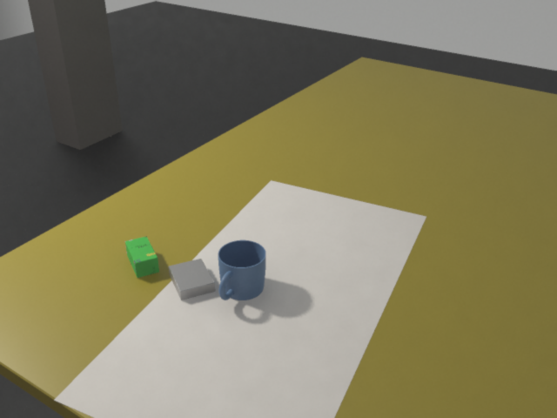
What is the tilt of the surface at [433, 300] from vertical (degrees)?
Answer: 90
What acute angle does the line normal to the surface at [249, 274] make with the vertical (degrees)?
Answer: 89
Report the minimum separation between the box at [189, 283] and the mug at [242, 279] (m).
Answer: 0.009
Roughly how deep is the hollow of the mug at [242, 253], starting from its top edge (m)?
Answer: 0.065
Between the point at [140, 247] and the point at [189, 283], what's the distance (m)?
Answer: 0.124
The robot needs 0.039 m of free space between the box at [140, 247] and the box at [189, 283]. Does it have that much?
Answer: no
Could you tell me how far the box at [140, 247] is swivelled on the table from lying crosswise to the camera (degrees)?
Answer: 64
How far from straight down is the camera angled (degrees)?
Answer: 59
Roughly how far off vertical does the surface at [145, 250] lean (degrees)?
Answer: 90
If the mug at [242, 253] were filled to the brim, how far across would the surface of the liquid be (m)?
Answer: 0.073
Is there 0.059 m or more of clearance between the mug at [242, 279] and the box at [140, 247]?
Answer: yes
